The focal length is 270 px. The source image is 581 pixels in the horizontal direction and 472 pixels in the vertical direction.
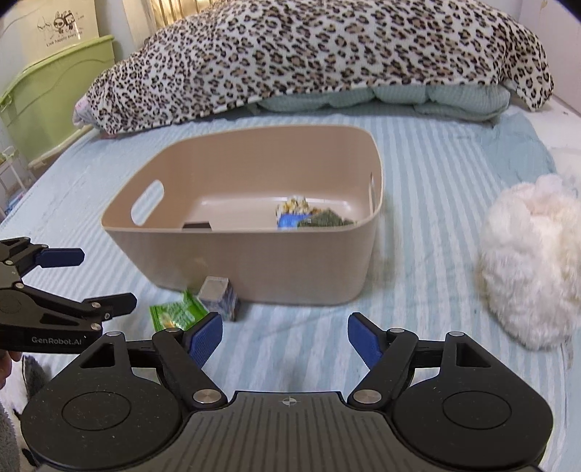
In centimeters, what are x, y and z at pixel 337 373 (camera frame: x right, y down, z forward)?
(4.2, 10.6, 22.3)

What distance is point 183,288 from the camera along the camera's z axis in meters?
0.293

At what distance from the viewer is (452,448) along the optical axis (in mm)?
36

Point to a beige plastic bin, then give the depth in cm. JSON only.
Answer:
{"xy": [254, 261], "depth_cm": 21.9}

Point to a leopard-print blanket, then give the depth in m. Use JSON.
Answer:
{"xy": [309, 54], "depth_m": 0.485}

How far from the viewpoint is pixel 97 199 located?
19.21 inches

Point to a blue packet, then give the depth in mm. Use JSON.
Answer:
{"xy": [288, 219], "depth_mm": 306}

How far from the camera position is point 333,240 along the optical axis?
0.191 metres

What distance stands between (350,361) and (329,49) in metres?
0.598

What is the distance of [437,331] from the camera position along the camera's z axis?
229 millimetres

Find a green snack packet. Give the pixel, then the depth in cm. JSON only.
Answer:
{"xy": [178, 314], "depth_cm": 27.2}

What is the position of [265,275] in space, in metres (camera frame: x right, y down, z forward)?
(-0.022, 0.018, 0.234)

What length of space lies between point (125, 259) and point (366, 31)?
0.642 m

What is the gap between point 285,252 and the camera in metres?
0.205

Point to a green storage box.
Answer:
(54,94)

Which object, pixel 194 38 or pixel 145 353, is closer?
pixel 145 353

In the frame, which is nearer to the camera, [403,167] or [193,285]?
[193,285]

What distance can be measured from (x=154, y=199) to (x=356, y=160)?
0.352 meters

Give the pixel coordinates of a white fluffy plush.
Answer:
(526, 261)

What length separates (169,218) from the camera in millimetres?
375

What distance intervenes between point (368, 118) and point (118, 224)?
1.815 feet

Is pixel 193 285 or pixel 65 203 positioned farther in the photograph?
pixel 65 203

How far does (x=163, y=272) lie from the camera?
0.887ft
